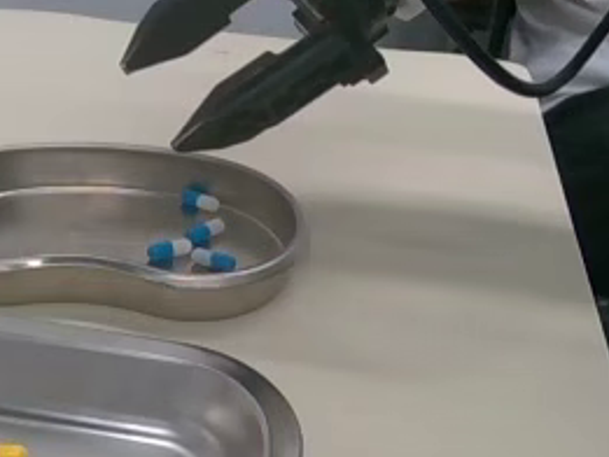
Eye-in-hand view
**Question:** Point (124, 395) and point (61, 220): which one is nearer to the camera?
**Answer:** point (124, 395)

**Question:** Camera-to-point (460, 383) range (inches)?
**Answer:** 13.8

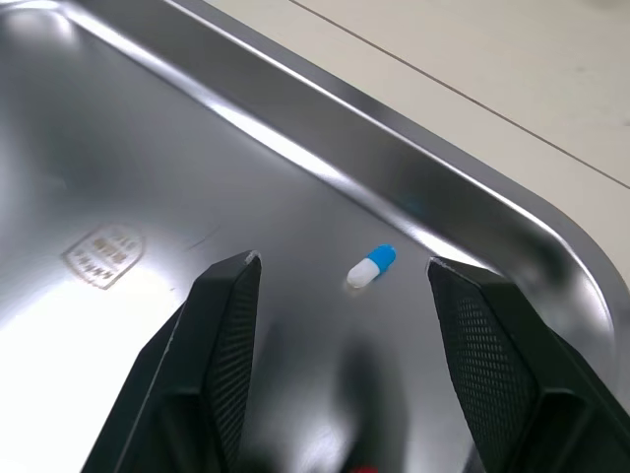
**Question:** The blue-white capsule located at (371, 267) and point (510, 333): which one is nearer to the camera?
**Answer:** point (510, 333)

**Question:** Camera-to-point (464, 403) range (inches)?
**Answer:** 3.4

